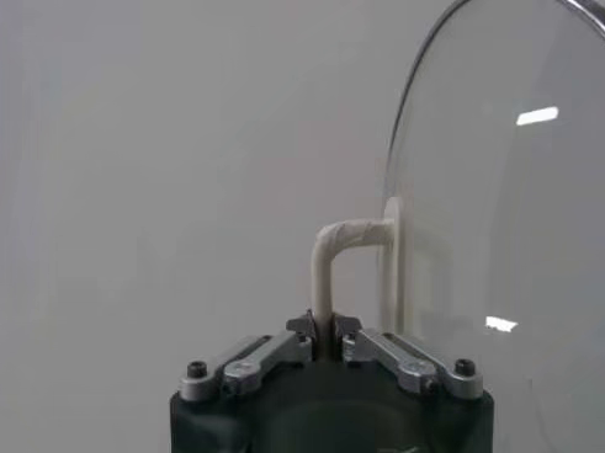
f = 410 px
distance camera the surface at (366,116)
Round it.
57 centimeters from the camera.

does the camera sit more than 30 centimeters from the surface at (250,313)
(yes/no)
Yes.

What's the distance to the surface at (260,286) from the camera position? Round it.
I'd estimate 59 centimeters.

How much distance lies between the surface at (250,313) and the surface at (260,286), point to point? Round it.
It's about 4 centimeters.

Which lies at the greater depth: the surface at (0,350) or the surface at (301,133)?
I think the surface at (0,350).

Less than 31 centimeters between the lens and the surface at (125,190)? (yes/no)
No.

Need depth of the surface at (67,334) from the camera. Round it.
Estimated at 68 centimeters.

